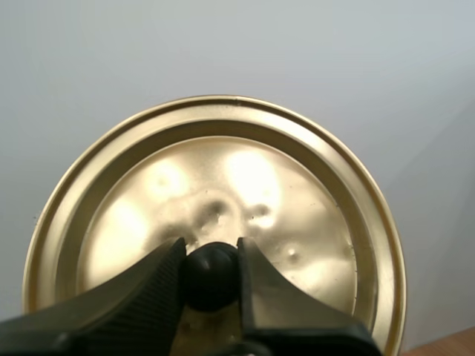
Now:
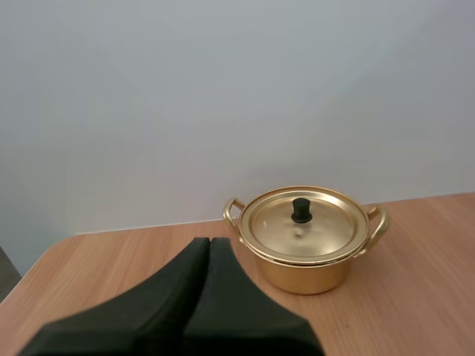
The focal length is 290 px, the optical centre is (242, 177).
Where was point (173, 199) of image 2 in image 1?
out of view
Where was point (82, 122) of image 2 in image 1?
out of view
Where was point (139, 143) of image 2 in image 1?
out of view
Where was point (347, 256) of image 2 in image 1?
out of view
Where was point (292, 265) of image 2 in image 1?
out of view
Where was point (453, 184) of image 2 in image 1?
out of view
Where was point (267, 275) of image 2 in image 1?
out of view
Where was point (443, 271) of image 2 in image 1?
out of view
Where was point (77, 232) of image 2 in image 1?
out of view
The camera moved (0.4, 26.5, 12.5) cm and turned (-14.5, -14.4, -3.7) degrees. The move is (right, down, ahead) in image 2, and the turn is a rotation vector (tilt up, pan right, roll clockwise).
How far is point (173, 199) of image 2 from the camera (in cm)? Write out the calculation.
Same point in image 1: out of view, so can't triangulate
Depth: about 51.0 cm
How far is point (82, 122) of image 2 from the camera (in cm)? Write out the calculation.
Same point in image 1: out of view, so can't triangulate
Depth: about 44.1 cm
